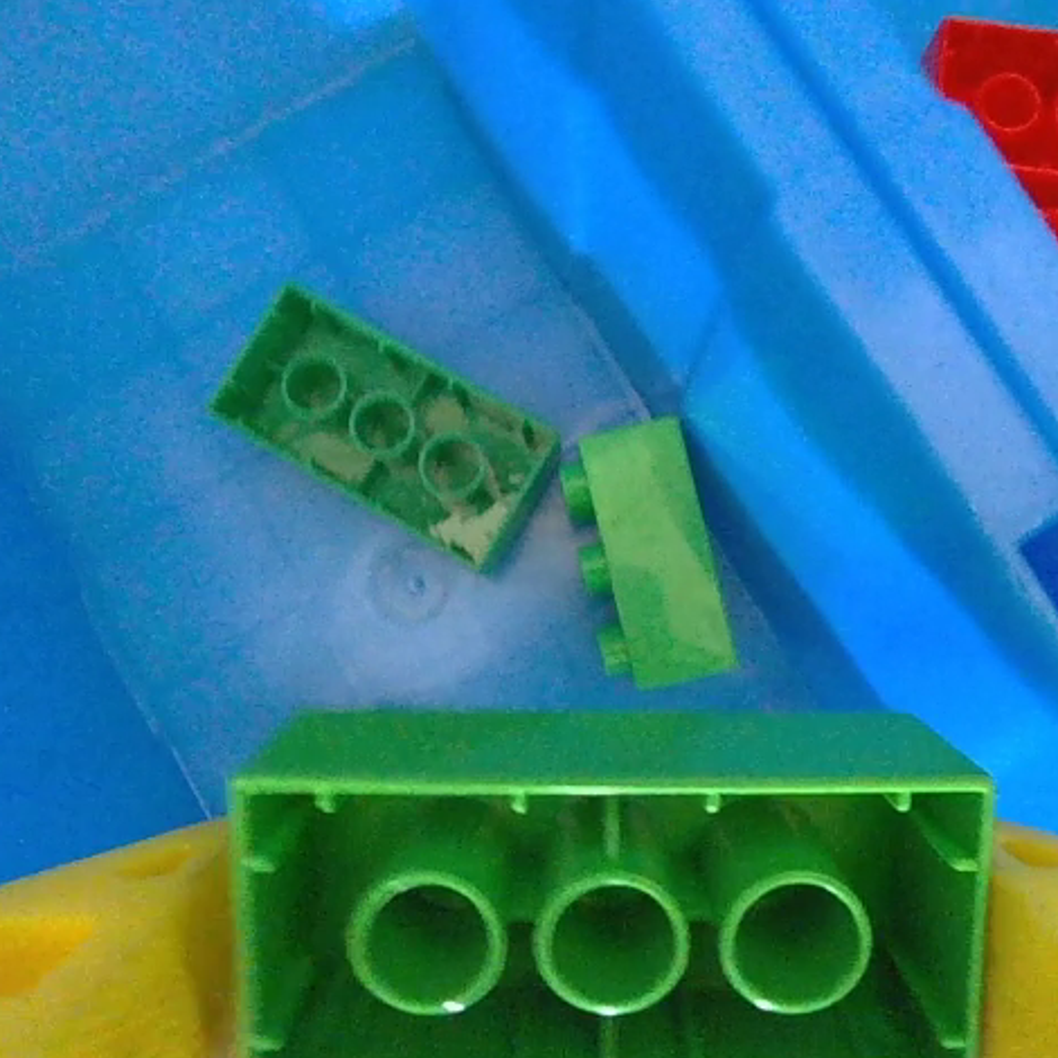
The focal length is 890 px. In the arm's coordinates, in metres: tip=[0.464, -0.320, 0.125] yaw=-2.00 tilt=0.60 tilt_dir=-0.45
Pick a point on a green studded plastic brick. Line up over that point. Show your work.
Green studded plastic brick: pixel (512, 892)
Spot straight below the gripper: (594, 861)
Error right in the image ≈ -0.009 m
Error up in the image ≈ -0.001 m
Image right, in the arm's axes = (cos(yaw), sin(yaw)) = (cos(-2.00), sin(-2.00)) = (-0.416, -0.909)
Image up, in the arm's axes = (-sin(yaw), cos(yaw)) = (0.909, -0.416)
Move = error right · image right + error up · image up = -0.009 · (-0.416, -0.909) + (-0.001) · (0.909, -0.416) = (0.003, 0.009) m
Goal = tip + move = (0.464, -0.320) + (0.003, 0.009) = (0.467, -0.311) m
Length of the move = √(0.003² + 0.009²) = 0.009 m
Lined up before moving (within 0.02 m)? 0.009 < 0.02, so yes
